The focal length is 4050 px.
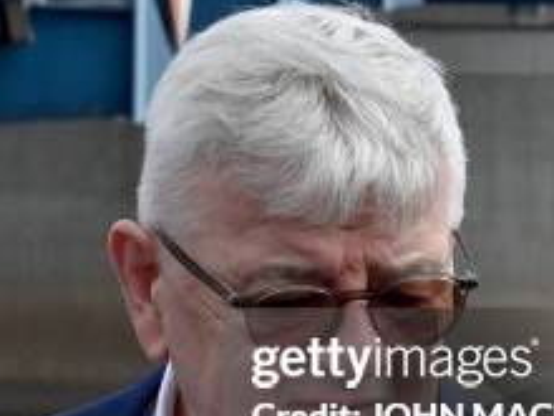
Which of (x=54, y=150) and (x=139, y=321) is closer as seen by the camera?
(x=139, y=321)

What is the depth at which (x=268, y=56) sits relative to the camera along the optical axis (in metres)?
3.27

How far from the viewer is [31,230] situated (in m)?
39.8

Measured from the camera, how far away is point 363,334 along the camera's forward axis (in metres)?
3.17

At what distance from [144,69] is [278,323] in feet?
73.4

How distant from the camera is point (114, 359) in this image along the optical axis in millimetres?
37657

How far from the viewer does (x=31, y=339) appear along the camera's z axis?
3862 centimetres

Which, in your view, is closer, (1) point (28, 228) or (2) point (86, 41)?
(2) point (86, 41)

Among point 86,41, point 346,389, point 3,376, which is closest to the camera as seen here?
point 346,389

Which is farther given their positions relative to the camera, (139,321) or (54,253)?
(54,253)

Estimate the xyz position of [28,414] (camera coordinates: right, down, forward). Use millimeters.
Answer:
(-2311, 1926, 37743)

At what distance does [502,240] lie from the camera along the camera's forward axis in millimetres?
40528

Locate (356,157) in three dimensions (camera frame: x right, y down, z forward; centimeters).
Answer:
(6, -4, 321)

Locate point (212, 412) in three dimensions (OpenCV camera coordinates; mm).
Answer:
(-53, 169, 3351)

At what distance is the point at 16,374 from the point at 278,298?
34836mm

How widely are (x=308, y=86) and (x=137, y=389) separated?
0.49m

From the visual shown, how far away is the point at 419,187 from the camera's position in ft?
10.6

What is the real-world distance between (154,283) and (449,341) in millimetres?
340

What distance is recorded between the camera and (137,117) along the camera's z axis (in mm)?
25113

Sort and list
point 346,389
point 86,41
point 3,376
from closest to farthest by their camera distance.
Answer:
point 346,389 → point 86,41 → point 3,376

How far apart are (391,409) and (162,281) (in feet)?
0.99

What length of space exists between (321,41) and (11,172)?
37.0 m

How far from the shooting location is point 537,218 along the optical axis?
40.5 metres
